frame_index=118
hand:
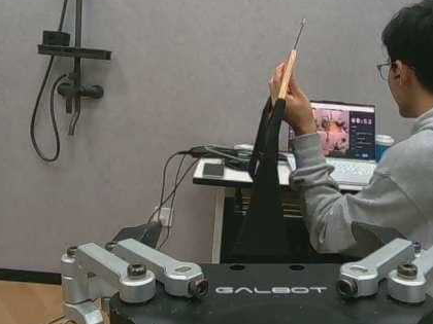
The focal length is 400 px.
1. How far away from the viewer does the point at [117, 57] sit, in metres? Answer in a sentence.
The distance from the camera to the point at [117, 57] is 1.78 metres.
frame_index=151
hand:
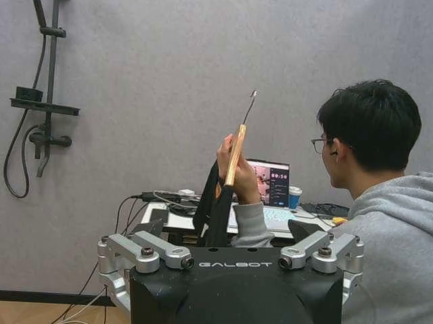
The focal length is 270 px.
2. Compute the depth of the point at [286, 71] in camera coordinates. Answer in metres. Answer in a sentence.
The distance from the camera to the point at [286, 71] is 1.50 metres.
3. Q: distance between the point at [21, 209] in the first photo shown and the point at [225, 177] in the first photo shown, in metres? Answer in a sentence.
The distance from the point at [21, 209] in the first photo shown to the point at [225, 177] in the first photo shown is 1.15 metres.
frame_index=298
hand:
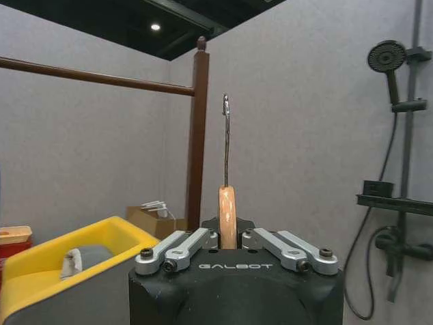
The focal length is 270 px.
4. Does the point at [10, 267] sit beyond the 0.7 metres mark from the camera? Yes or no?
Yes
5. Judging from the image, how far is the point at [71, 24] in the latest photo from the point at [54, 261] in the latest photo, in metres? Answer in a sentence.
The straight-line distance between the point at [71, 24] in the latest photo and the point at [54, 261] in the latest photo is 4.34 metres.
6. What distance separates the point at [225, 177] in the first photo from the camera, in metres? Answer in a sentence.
The distance between the lens and the point at [225, 177] in the first photo is 1.35 metres.
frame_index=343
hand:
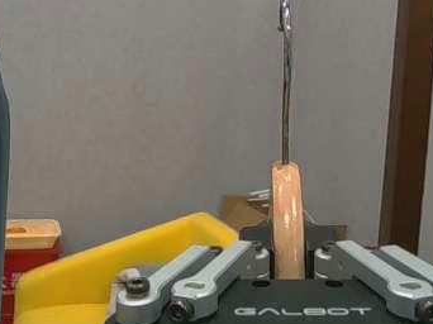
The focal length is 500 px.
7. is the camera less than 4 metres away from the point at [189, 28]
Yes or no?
Yes
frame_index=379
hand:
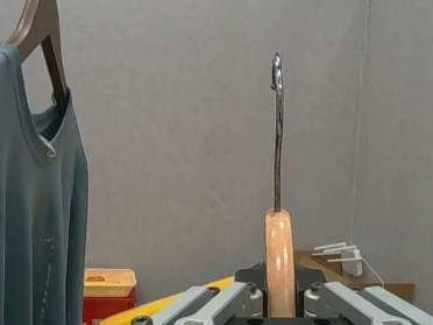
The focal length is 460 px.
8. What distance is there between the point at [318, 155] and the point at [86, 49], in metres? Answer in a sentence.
The real-world distance between the point at [318, 155] and the point at [86, 49] is approximately 0.98 metres.
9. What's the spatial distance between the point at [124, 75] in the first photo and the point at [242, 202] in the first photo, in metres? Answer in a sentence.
A straight line from the point at [124, 75] in the first photo to the point at [242, 202] in the first photo would be 0.84 metres long.
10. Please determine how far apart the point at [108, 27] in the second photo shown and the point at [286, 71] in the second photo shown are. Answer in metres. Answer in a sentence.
Taking depth into account, the point at [108, 27] in the second photo shown and the point at [286, 71] in the second photo shown are 0.98 metres apart.
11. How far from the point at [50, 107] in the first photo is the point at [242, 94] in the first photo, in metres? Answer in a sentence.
The point at [242, 94] in the first photo and the point at [50, 107] in the first photo sit about 0.87 metres from each other.
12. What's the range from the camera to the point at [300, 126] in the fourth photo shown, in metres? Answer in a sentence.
The distance from the camera to the point at [300, 126] in the fourth photo shown is 2.36 metres.
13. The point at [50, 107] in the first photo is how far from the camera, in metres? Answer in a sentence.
From the lens, the point at [50, 107] in the first photo is about 1.85 metres away.
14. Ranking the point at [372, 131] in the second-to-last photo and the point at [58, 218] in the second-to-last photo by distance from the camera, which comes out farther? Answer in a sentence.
Checking the point at [372, 131] in the second-to-last photo against the point at [58, 218] in the second-to-last photo, the farther from the camera turns out to be the point at [58, 218] in the second-to-last photo.
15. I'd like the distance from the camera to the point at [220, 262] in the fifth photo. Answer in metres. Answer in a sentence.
Measured from the camera, the point at [220, 262] in the fifth photo is 1.79 metres away.
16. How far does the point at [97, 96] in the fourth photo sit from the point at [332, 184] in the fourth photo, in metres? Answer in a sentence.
From the point at [332, 184] in the fourth photo to the point at [97, 96] in the fourth photo it is 1.08 metres.
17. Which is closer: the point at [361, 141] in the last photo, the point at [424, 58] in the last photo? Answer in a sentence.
Between the point at [361, 141] in the last photo and the point at [424, 58] in the last photo, the one that comes first in depth is the point at [424, 58] in the last photo.
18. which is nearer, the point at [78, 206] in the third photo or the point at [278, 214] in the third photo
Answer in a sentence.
In the comparison between the point at [78, 206] in the third photo and the point at [278, 214] in the third photo, the closer to the camera is the point at [278, 214] in the third photo.
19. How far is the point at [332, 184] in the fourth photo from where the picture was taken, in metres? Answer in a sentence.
Looking through the camera, the point at [332, 184] in the fourth photo is about 2.11 metres away.
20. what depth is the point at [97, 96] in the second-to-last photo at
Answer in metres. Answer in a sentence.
Relative to the camera, the point at [97, 96] in the second-to-last photo sits at a depth of 2.16 metres.
